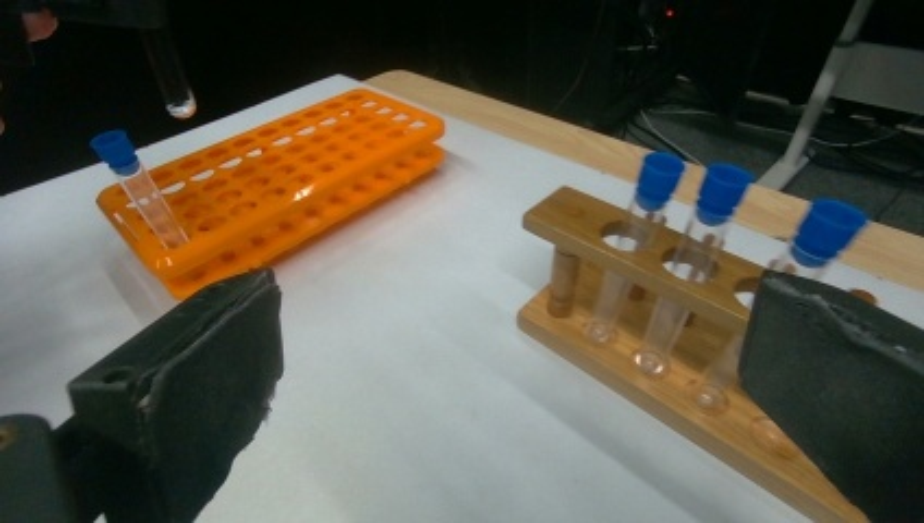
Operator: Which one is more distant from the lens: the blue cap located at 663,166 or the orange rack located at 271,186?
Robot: the orange rack
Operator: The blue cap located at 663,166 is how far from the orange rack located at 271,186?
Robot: ~260mm
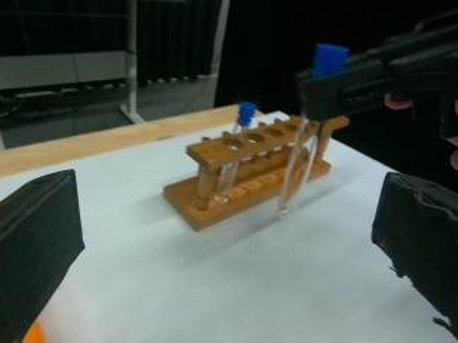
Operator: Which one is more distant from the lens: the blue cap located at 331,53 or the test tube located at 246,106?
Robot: the test tube
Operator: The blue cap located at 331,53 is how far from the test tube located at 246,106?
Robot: ~136mm
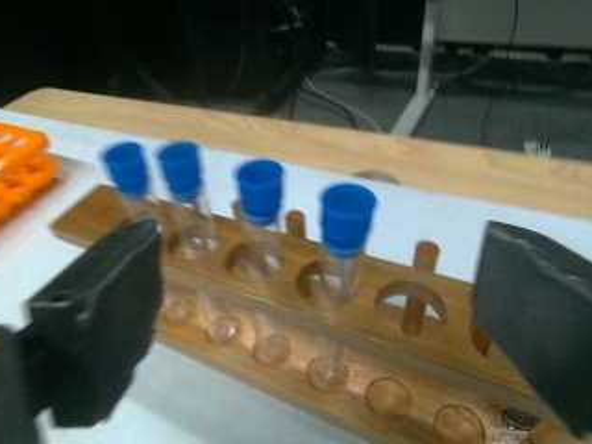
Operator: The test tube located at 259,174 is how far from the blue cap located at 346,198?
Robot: ~31mm
